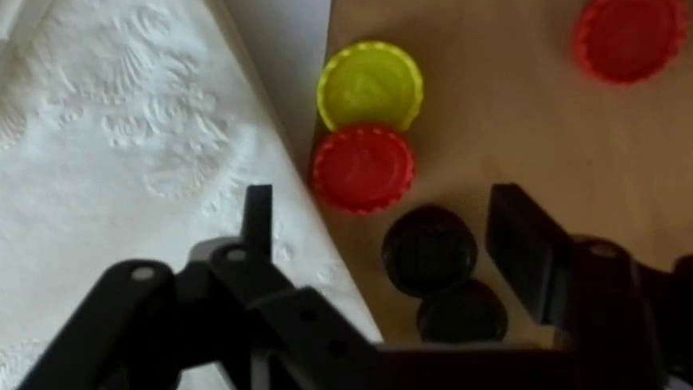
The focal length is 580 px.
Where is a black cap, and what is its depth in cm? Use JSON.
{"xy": [428, 251], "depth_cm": 19.2}
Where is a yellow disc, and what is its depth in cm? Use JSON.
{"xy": [371, 79], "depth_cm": 17.5}
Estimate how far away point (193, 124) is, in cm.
16.5
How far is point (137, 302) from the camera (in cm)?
10.5
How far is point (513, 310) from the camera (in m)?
0.209
